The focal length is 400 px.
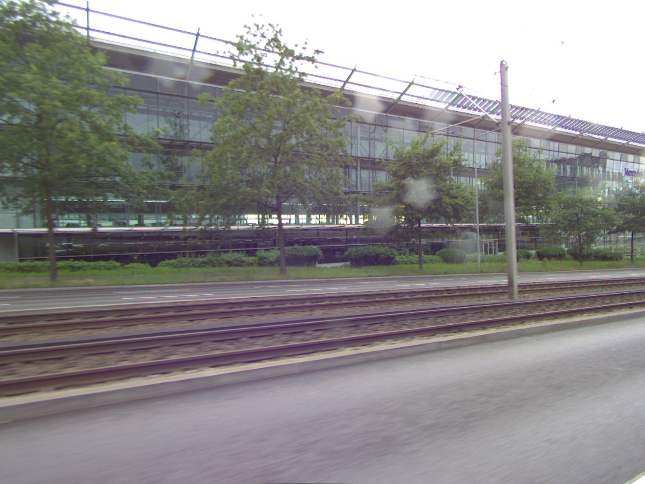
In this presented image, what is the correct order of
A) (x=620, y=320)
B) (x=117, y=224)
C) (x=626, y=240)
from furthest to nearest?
(x=626, y=240), (x=117, y=224), (x=620, y=320)

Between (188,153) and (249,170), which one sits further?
(188,153)

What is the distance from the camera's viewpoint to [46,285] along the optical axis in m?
17.0

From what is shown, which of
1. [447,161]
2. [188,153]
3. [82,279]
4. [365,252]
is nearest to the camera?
[82,279]

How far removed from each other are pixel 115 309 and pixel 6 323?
2.02m

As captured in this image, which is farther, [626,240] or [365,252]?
[626,240]

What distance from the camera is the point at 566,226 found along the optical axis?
1671 inches

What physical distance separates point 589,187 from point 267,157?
35910 millimetres

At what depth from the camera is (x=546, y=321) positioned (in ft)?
24.7

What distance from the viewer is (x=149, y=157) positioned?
62.3 ft

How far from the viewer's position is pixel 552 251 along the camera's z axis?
5183cm

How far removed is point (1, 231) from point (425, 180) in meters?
31.6

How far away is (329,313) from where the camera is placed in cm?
885

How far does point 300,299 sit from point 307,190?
10.9 metres

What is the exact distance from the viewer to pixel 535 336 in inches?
266

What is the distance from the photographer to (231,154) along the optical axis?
20387mm

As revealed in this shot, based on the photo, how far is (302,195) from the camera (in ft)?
69.7

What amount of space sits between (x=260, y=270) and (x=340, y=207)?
20.8ft

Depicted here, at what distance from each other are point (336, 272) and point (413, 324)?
17457 mm

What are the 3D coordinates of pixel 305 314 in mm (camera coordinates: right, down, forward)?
(-367, 1523, 8608)

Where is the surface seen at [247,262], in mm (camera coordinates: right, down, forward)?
(-5848, 1513, 30613)

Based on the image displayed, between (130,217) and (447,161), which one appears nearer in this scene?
(447,161)

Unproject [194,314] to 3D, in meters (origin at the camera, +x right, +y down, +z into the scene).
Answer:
(-2.80, 1.53, 8.59)
